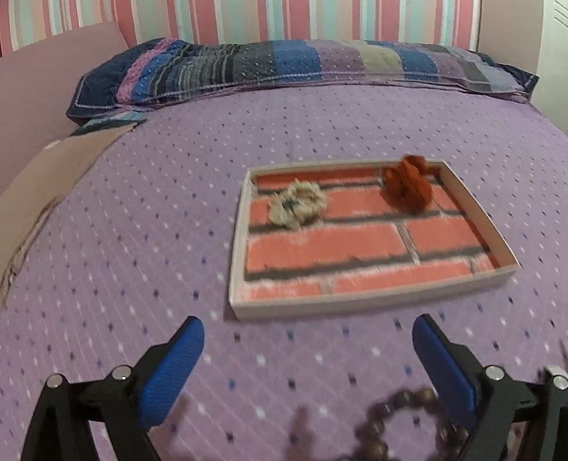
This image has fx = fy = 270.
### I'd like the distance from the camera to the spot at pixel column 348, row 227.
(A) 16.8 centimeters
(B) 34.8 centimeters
B

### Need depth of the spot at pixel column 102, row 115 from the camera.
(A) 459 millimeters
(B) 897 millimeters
B

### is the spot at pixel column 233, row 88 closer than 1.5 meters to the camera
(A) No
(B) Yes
B

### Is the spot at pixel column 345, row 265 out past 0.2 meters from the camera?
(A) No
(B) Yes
B

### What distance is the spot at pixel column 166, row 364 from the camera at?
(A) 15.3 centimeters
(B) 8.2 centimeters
B

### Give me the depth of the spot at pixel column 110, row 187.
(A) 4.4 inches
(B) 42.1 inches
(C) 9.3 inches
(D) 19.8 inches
D

